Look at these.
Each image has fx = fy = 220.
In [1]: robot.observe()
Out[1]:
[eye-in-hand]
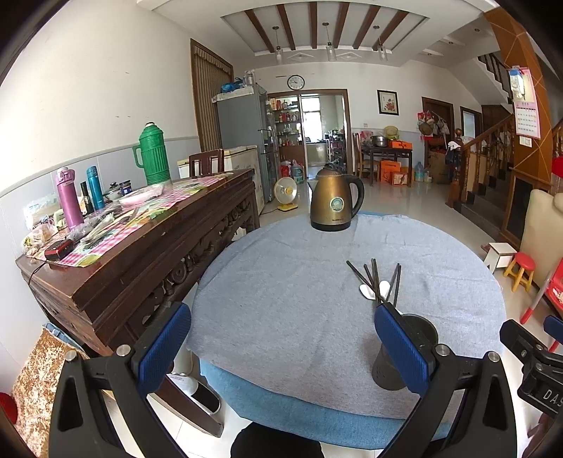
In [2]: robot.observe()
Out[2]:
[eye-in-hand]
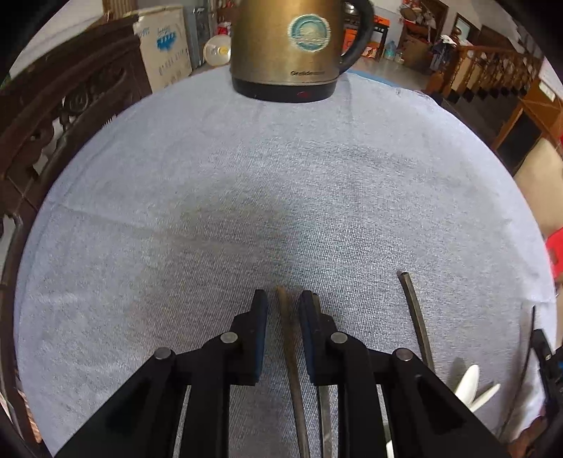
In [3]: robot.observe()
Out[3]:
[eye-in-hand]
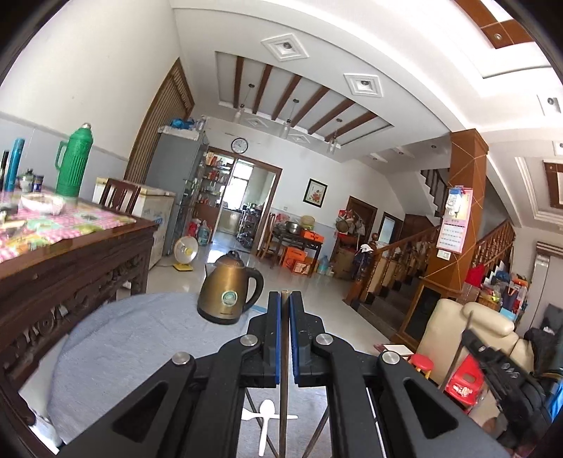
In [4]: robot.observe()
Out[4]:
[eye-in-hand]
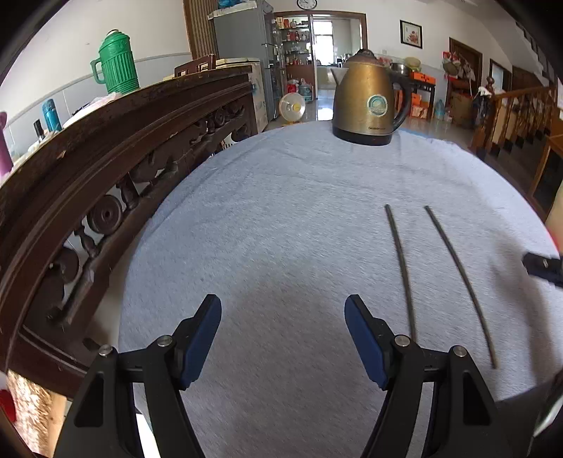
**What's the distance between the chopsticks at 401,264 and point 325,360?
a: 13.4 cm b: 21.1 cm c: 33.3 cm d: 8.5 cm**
a

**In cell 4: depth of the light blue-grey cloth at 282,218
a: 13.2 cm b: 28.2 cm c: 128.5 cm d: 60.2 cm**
b

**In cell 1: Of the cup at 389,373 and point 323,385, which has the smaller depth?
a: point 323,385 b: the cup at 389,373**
b

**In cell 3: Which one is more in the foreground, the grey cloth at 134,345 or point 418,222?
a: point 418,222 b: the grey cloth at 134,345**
b

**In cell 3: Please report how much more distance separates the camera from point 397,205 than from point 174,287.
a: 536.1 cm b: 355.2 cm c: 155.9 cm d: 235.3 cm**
b

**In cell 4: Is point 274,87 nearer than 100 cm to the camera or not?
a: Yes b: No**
b

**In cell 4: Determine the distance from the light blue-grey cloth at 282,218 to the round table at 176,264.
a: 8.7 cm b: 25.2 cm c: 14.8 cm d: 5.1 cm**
c

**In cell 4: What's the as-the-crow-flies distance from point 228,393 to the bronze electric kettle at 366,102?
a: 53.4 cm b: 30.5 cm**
a

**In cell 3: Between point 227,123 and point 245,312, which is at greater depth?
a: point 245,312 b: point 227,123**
b

